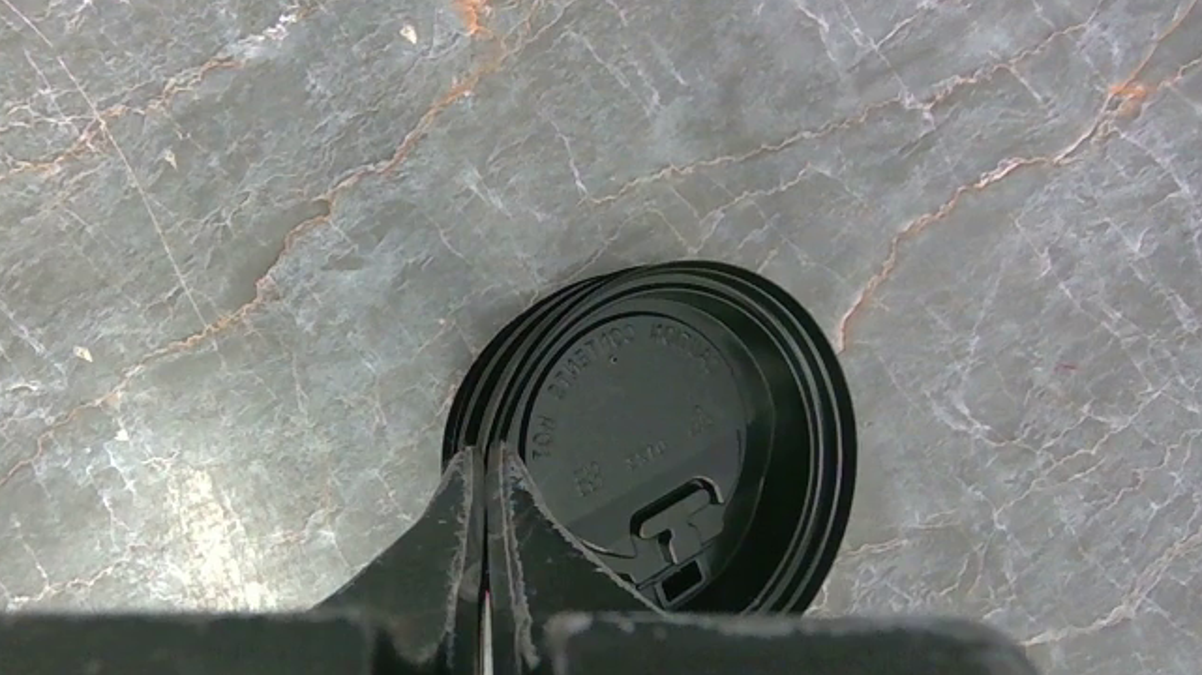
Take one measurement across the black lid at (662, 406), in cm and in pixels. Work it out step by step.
Physical size ~ 9.6 cm
Edges: (527, 311), (841, 533)
Size in the image = sqrt((841 - 527)**2 + (533 - 311)**2) = 385 px
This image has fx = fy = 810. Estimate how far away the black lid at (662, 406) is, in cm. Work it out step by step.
Distance from the camera = focal length * physical size / size in the image = 810 * 9.6 / 385 = 20.2 cm
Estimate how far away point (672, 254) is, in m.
0.221
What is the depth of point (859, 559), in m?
0.224
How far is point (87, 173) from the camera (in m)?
0.217
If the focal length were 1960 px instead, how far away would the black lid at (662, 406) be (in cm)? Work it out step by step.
Distance from the camera = focal length * physical size / size in the image = 1960 * 9.6 / 385 = 48.9 cm
